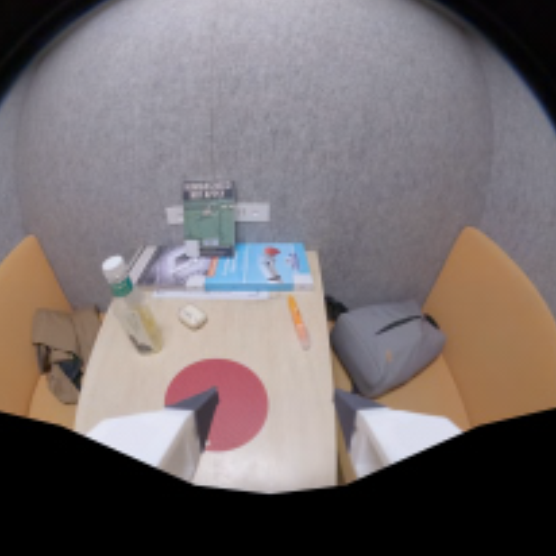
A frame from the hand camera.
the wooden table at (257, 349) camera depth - 43.1 cm
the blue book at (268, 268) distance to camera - 59.4 cm
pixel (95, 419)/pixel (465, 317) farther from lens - Pixel (465, 317)
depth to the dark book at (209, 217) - 58.3 cm
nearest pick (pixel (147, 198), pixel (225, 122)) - Pixel (225, 122)
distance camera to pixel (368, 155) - 53.6 cm
